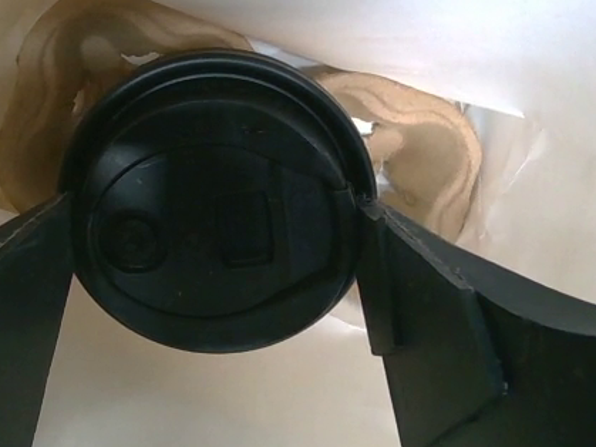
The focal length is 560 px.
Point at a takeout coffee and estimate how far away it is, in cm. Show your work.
Pixel: (195, 141)
Opposite edges: (71, 228), (371, 173)
Span in the image = sqrt((371 - 71)**2 + (228 - 173)**2) = 305 px
Actual span ~ 7.8 cm
Depth = focal length * actual span / span in the image = 560 * 7.8 / 305 = 14.3 cm
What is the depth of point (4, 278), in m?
0.104
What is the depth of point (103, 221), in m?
0.136
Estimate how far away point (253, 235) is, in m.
0.138
